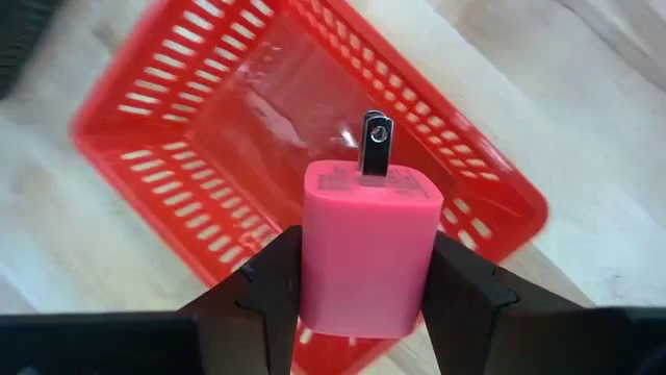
open gripper how much for the pink plastic plug block, in mm?

34

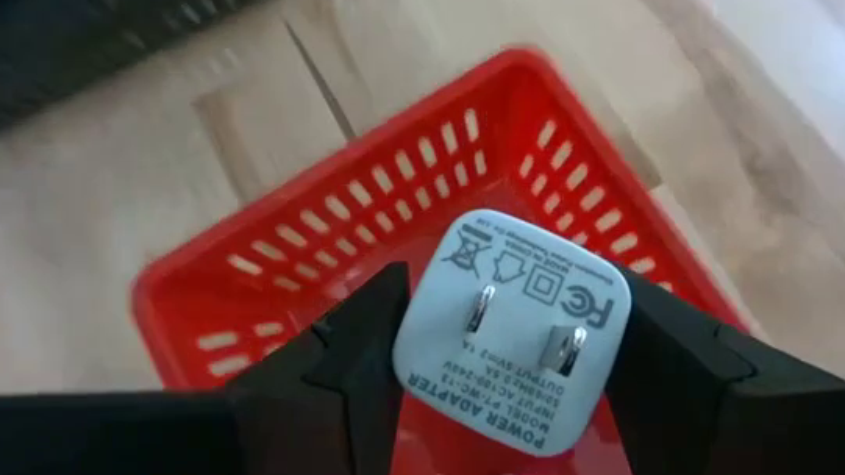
open gripper how much for the small pale-blue plug block, in mm?

34

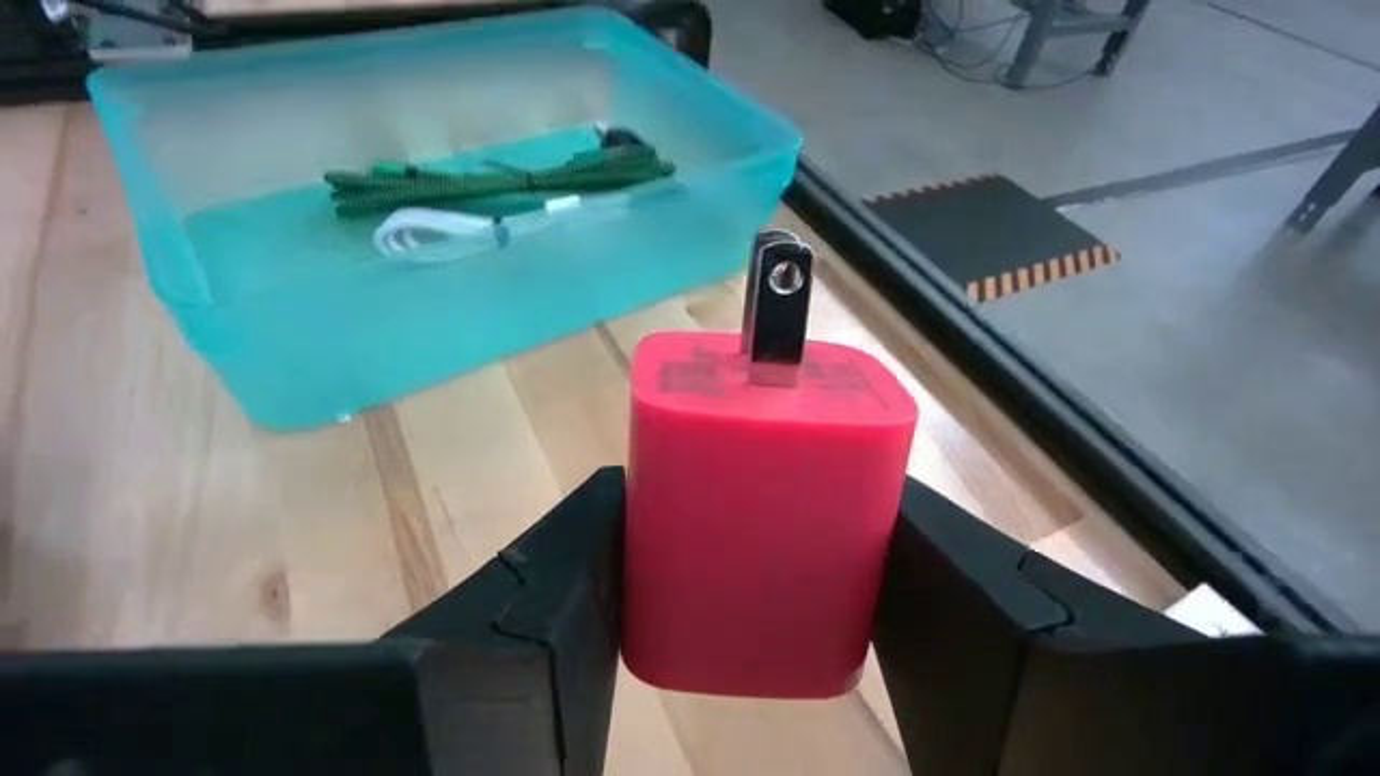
open gripper how much for the pink charger plug, in mm?

34

